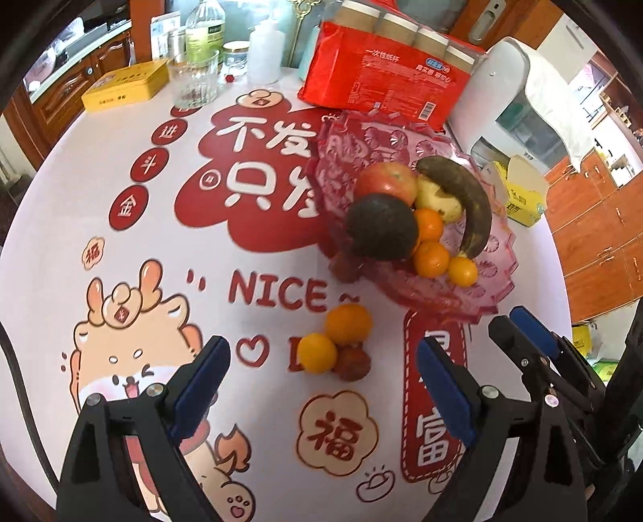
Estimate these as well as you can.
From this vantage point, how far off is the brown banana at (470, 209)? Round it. 0.23 meters.
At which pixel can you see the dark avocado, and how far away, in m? (380, 231), 0.18 meters
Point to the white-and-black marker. I don't see the white-and-black marker anywhere in the frame.
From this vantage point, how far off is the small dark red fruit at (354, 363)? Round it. 0.19 meters.
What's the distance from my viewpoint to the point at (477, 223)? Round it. 0.23 meters.
